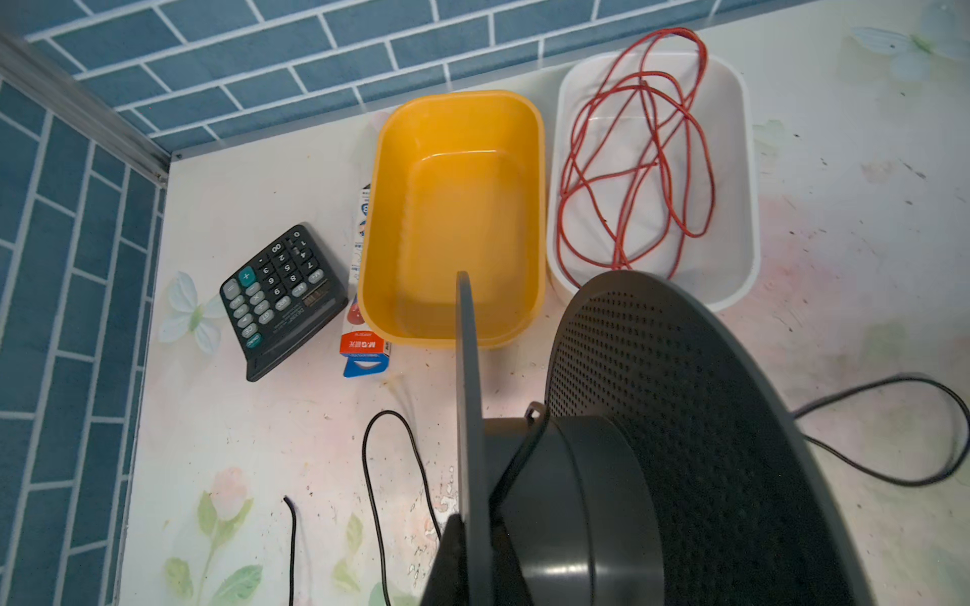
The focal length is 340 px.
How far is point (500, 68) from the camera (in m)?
0.457
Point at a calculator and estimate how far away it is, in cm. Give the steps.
Pixel: (284, 293)
Edges: (236, 334), (326, 262)
Size in pixels = sqrt((326 - 236)^2 + (334 - 262)^2) = 115 px
Physical size ≈ 11.8 cm
Distance = focal length * physical size / size in pixels = 340 * 11.8 / 115 = 34.9 cm
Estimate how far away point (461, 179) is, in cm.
39.0
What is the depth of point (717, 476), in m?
0.085
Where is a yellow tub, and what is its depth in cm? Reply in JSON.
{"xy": [456, 215], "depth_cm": 38.0}
